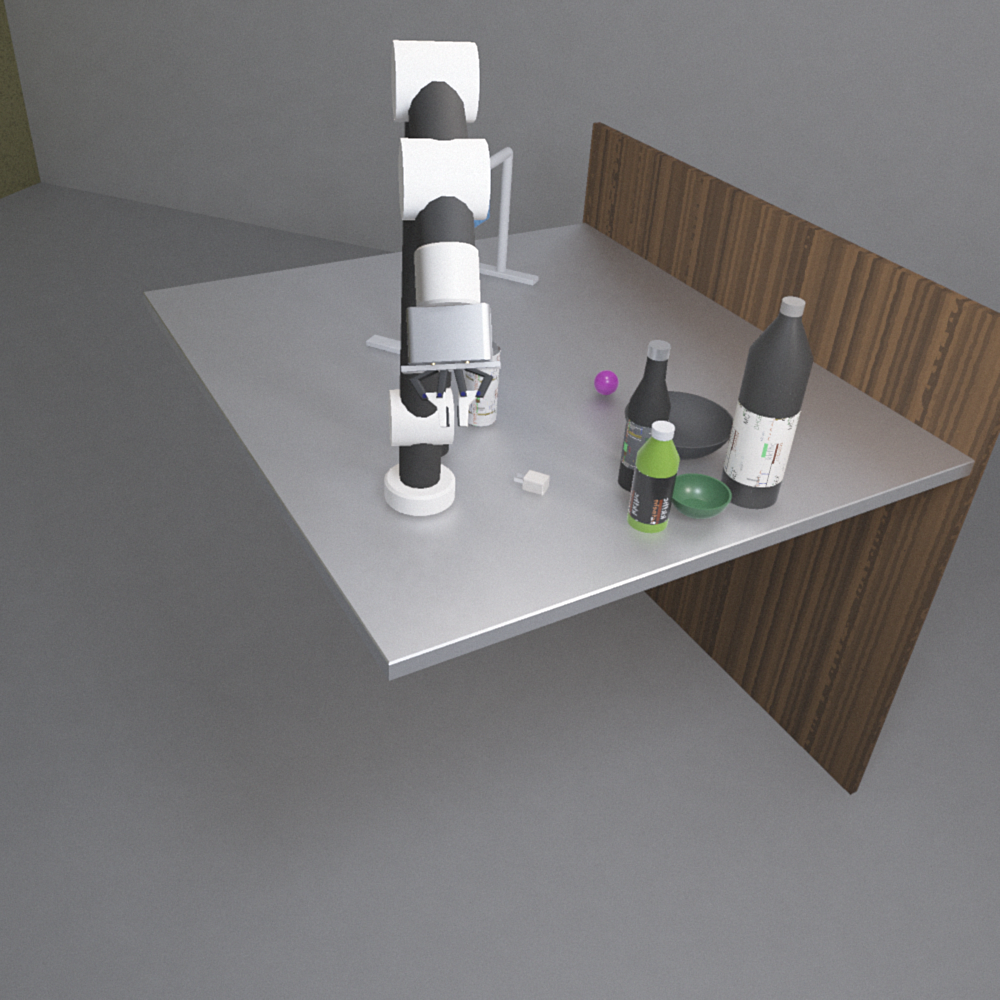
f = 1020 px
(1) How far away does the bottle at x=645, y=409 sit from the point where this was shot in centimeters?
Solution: 144 cm
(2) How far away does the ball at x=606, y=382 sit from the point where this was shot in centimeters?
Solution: 173 cm
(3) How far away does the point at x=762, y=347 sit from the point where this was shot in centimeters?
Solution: 139 cm
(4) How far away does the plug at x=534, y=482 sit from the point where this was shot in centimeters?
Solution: 150 cm
